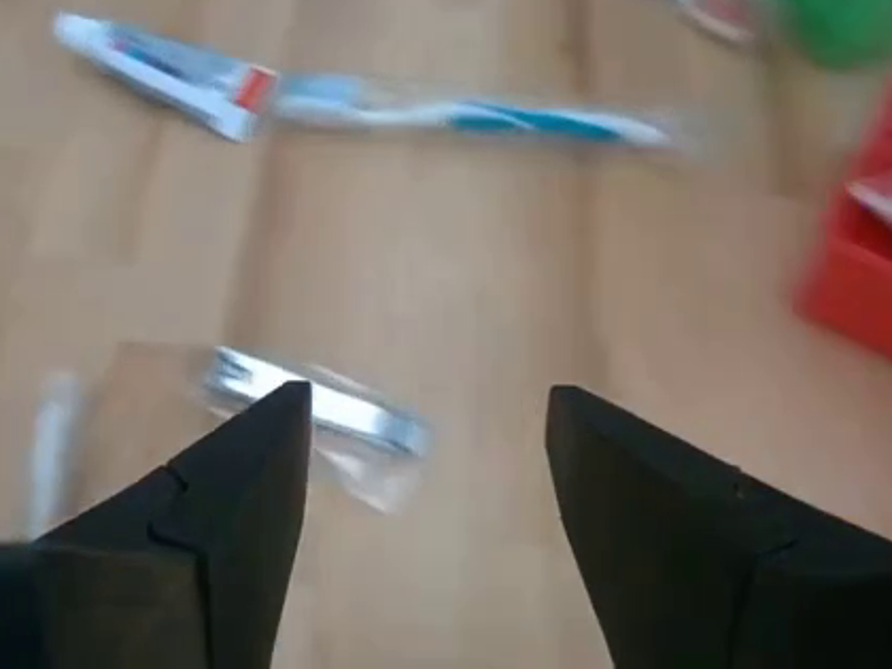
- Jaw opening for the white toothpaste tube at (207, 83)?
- 0.029 m.
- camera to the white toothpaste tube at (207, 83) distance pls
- 0.301 m.
